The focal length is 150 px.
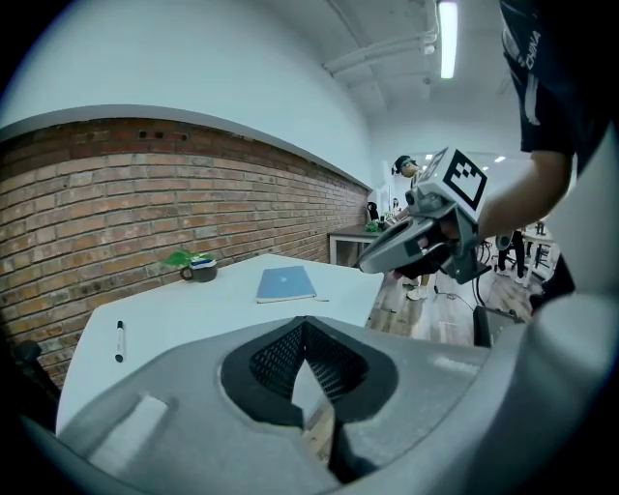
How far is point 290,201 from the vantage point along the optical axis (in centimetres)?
108.4

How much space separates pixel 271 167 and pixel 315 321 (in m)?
1.02

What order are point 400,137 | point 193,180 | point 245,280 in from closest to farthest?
point 245,280 → point 193,180 → point 400,137

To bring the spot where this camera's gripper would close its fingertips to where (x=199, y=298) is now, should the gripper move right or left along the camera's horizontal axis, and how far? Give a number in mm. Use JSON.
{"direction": "left", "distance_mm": 305}

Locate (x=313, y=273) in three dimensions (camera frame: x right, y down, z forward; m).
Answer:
(0.029, 0.102, 0.506)

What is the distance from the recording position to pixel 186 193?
534 millimetres

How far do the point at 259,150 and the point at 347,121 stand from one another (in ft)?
5.25

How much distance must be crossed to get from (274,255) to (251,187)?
1.426ft

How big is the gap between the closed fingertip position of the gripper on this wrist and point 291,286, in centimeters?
30.5

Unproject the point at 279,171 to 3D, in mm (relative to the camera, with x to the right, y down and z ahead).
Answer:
(-189, -515, 967)

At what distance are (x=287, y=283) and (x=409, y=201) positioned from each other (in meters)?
0.36

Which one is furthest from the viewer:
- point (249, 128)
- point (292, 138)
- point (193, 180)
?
point (292, 138)

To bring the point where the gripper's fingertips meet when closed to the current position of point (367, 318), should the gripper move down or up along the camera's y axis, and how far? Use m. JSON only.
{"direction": "down", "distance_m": 0.099}

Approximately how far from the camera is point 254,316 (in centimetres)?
28.4

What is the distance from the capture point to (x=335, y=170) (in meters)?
1.49

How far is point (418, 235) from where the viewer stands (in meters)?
0.14

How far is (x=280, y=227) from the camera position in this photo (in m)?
1.02

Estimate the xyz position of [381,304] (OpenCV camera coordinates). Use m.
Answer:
(0.821, 0.652, 1.416)

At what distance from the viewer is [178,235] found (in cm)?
52.5

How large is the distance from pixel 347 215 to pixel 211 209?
174.0 centimetres

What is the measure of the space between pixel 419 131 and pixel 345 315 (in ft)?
11.61

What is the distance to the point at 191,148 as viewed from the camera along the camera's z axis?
20.09 inches

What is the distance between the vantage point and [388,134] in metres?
2.32

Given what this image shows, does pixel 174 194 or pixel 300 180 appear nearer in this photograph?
pixel 174 194

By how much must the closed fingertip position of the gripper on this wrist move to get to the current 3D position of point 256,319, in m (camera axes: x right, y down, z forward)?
(-0.109, 0.104, 0.165)

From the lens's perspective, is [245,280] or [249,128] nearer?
[245,280]

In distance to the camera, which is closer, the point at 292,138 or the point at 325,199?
the point at 292,138
